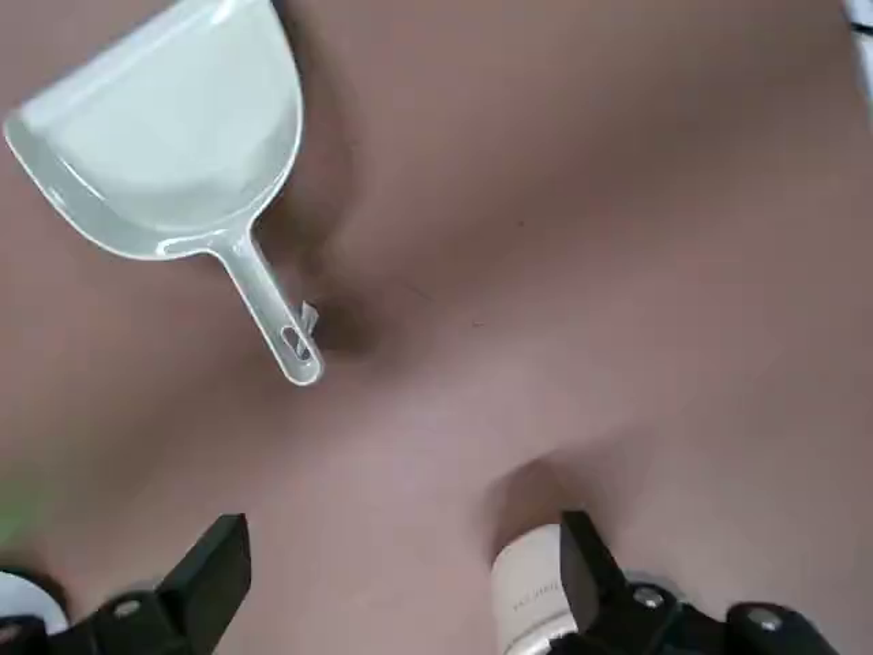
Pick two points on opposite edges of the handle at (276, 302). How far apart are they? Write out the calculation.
Physical span ≈ 13.3 cm
Opposite edges: (238, 235), (319, 377)
Span in pixels = √((319 − 238)² + (377 − 235)²) = 163 px
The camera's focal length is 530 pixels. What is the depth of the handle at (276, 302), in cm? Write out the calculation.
Distance from the camera = focal length × physical span / span in pixels = 530 × 13.3 / 163 = 43.2 cm
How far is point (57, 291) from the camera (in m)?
0.474
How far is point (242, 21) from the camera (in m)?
0.409
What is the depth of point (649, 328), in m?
0.506
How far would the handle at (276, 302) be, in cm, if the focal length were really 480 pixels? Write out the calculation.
Distance from the camera = focal length × physical span / span in pixels = 480 × 13.3 / 163 = 39.2 cm
